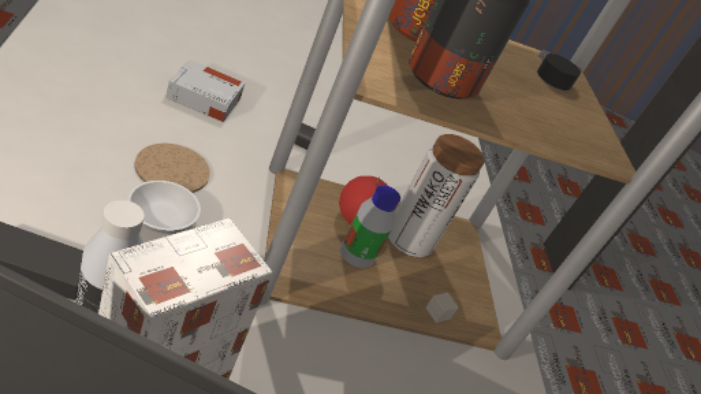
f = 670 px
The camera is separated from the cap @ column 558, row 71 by 0.70 meters.
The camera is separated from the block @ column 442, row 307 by 0.76 meters.
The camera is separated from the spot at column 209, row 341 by 0.52 meters.
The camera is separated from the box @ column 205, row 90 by 0.91 meters.
